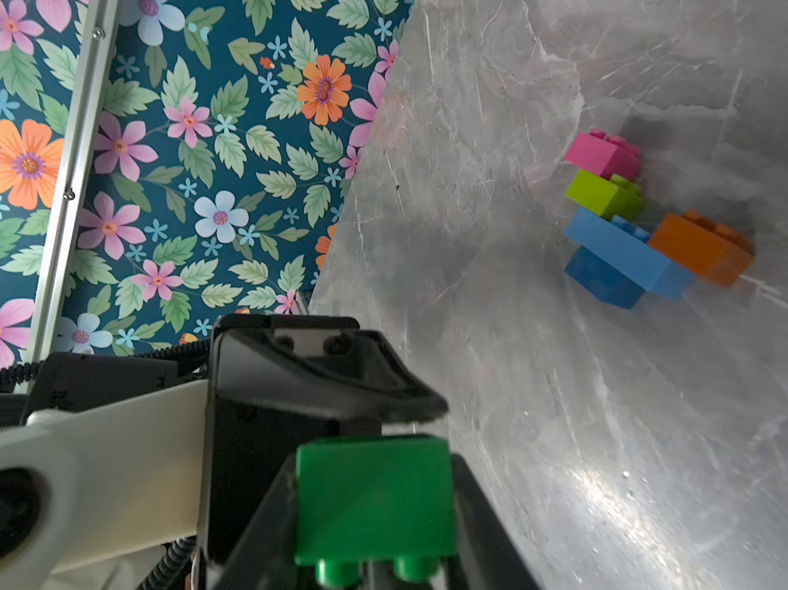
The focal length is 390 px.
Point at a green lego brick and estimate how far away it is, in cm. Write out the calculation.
Location: (611, 197)
Opposite edges: (595, 213), (617, 175)
Apparent size = √((617 − 595)² + (213 − 175)²) = 44 px
Physical size ≈ 2.7 cm
Distance = focal length × physical size / apparent size = 390 × 2.7 / 44 = 23.9 cm
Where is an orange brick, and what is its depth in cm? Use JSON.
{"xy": [707, 247], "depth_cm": 18.9}
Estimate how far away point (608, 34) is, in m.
0.29
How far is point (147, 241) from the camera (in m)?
0.65
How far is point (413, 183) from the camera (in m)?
0.49
